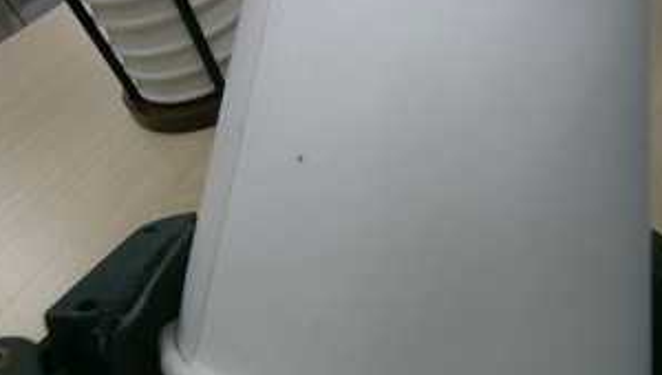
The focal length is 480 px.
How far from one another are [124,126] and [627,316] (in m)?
0.300

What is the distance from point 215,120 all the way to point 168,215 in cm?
6.7

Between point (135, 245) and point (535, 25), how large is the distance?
0.220ft

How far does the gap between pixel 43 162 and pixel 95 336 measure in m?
0.278

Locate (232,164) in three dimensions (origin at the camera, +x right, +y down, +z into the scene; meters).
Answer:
(-0.014, -0.003, 0.067)

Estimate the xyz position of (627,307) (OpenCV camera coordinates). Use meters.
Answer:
(0.038, 0.015, 0.059)

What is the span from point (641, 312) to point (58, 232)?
260 mm

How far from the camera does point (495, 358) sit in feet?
0.177

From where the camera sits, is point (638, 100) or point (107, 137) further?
point (107, 137)

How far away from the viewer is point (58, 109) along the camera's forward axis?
33.9 cm

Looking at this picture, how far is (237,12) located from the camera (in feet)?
0.871

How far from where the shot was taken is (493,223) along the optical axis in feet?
0.180

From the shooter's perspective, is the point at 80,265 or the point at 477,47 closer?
the point at 477,47

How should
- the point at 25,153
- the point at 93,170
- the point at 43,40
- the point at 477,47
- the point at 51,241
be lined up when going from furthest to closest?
1. the point at 43,40
2. the point at 25,153
3. the point at 93,170
4. the point at 51,241
5. the point at 477,47

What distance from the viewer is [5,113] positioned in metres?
0.355

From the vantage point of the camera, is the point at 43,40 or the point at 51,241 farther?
the point at 43,40

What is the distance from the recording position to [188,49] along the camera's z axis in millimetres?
255

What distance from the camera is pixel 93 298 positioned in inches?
2.60

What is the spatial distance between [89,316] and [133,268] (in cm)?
1.2

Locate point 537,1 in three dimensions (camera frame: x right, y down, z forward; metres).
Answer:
(0.025, -0.022, 0.057)

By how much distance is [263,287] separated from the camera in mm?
60

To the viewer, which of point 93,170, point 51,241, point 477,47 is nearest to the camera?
point 477,47

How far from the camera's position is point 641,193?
0.206 ft
